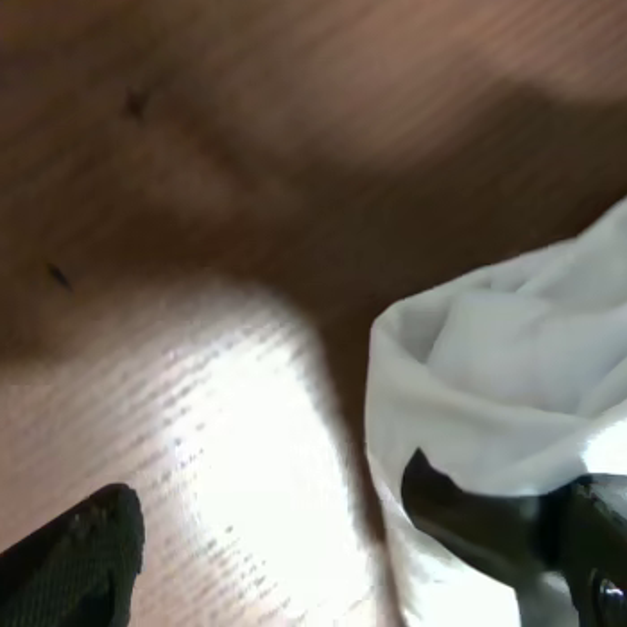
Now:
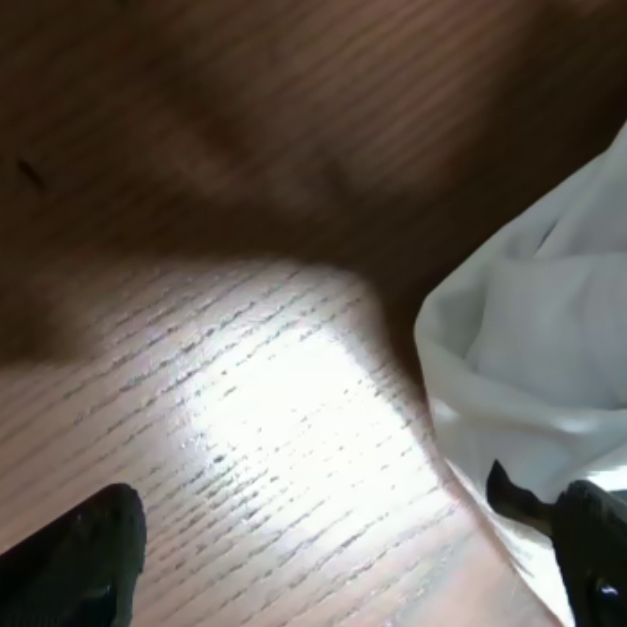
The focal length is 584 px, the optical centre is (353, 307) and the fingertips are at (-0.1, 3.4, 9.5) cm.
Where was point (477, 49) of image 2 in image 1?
[456, 109]
